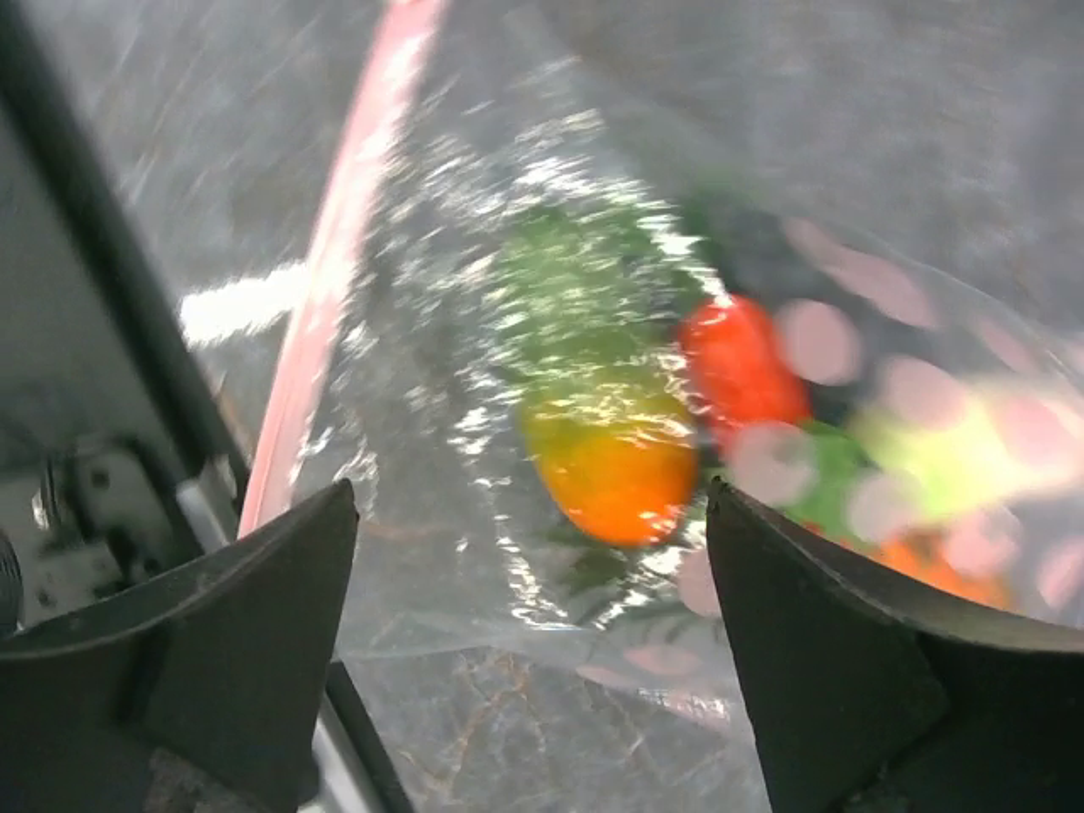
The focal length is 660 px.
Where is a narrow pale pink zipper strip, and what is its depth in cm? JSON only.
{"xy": [381, 102], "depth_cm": 22.7}
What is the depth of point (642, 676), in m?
0.347
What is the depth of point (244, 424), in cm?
25.7
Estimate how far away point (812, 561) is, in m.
0.098
